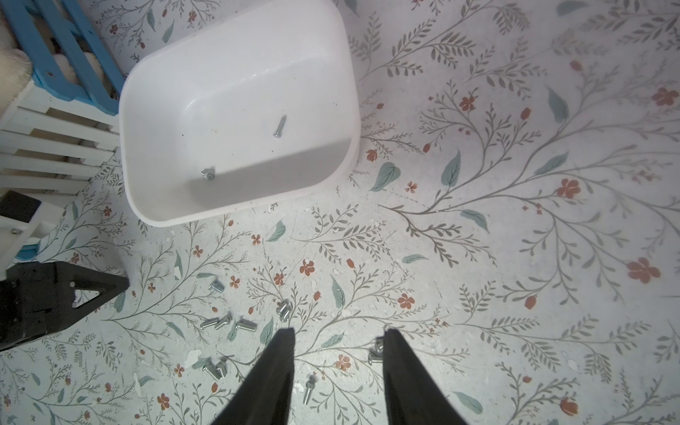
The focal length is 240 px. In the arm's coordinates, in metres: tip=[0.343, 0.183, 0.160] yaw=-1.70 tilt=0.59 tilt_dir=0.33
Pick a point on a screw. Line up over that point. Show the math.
Screw: at (310, 383)
Going straight down, the gripper lands at: (380, 272)
Offset right in the picture: about -0.073 m
Offset up in the picture: about -0.111 m
Picture right, in the arm's axes = (cos(yaw), sin(yaw)) = (cos(-1.70), sin(-1.70)) = (-0.129, -0.992)
Picture up, in the arm's axes = (-sin(yaw), cos(yaw)) = (0.992, -0.129)
Move = offset right * picture right + offset up * picture up = -0.073 * (-0.129, -0.992) + (-0.111) * (0.992, -0.129) = (-0.101, 0.087) m
New position = tip + move = (0.343, 0.183) + (-0.101, 0.087) = (0.242, 0.270) m
Length of the move = sqrt((-0.101)^2 + 0.087^2) = 0.133 m
Lined up already (within 0.02 m)? 0.133 >= 0.02, so no
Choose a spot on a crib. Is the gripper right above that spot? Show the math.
Crib: at (60, 120)
Going straight down, the gripper lands at: (380, 272)
Offset right in the picture: about -0.346 m
Offset up in the picture: about 0.151 m
Picture right, in the arm's axes = (cos(yaw), sin(yaw)) = (cos(-1.70), sin(-1.70)) = (-0.129, -0.992)
Picture up, in the arm's axes = (-sin(yaw), cos(yaw)) = (0.992, -0.129)
Move = offset right * picture right + offset up * picture up = -0.346 * (-0.129, -0.992) + 0.151 * (0.992, -0.129) = (0.194, 0.324) m
New position = tip + move = (0.343, 0.183) + (0.194, 0.324) = (0.537, 0.507) m
Length of the move = sqrt(0.194^2 + 0.324^2) = 0.378 m
Lined up (within 0.02 m)? 0.378 >= 0.02, so no
